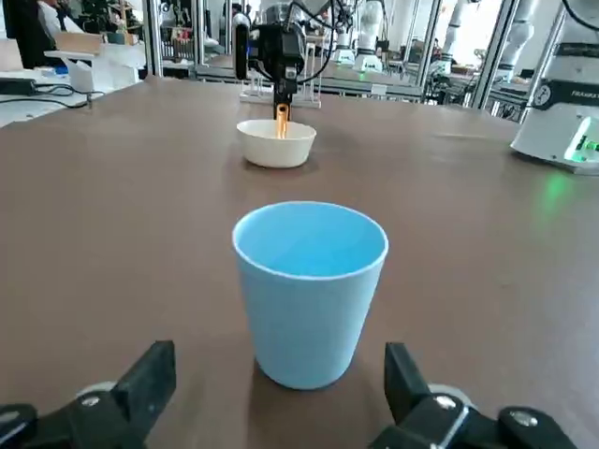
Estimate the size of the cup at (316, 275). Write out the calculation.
Actual size ≈ 10.1 cm
Endpoints: (302, 201), (337, 380)
Apparent size = √((337 − 302)² + (380 − 201)²) = 182 px
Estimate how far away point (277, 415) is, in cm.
18.3
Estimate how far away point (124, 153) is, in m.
0.52
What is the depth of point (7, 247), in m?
0.29
